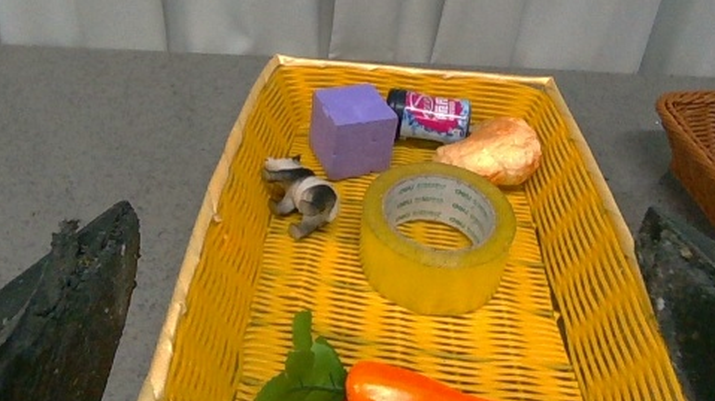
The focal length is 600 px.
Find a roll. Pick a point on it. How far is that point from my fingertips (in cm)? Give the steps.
Where the fingertips would meet: at (388, 224), depth ~ 10.2 cm
Roll: at (436, 282), depth ~ 39.1 cm
Forward = object depth - fingertip depth = 39.1 - 10.2 = 28.9 cm
Right of the fingertips ~ 6.1 cm
Down from the fingertips ~ 9.1 cm
Distance = sqrt(forward**2 + right**2 + down**2) = sqrt(28.9**2 + 6.1**2 + 9.1**2) = 30.9 cm
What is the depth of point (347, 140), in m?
0.501
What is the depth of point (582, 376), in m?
0.371
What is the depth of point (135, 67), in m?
0.693
